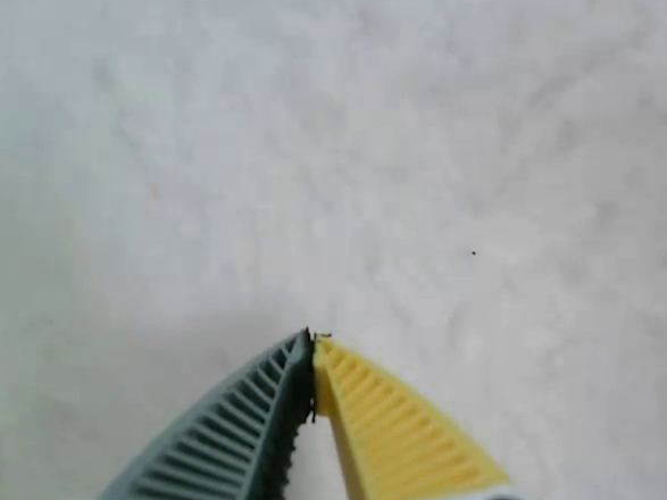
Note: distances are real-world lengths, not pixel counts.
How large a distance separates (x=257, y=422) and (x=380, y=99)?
0.104m

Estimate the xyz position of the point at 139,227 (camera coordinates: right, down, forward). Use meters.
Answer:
(-0.059, -0.007, 0.157)

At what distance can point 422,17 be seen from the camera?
6.47 inches

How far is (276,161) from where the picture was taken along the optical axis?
15.8cm

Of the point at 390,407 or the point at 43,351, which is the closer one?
the point at 390,407

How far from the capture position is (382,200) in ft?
0.499

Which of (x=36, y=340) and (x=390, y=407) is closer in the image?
(x=390, y=407)

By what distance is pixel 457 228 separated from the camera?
0.148 metres

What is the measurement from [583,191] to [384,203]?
57mm

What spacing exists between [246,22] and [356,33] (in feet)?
0.119

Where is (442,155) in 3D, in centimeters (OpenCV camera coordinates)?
(3.3, -2.8, 15.4)

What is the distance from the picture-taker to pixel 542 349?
139mm

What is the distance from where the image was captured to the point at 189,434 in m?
0.096

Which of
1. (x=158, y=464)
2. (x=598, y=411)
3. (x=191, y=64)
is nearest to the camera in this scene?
(x=158, y=464)

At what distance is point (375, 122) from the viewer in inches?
6.22

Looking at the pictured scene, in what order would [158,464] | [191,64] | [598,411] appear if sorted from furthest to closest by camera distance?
[191,64] → [598,411] → [158,464]

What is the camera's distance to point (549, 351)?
0.138m

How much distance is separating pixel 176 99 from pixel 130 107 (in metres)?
0.015

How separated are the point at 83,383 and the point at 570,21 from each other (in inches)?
7.17

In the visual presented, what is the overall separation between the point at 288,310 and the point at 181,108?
0.074m

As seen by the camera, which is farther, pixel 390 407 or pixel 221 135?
pixel 221 135

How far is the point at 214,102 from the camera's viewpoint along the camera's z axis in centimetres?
16.4

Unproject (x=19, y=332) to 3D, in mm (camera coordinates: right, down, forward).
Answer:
(-92, 24, 153)
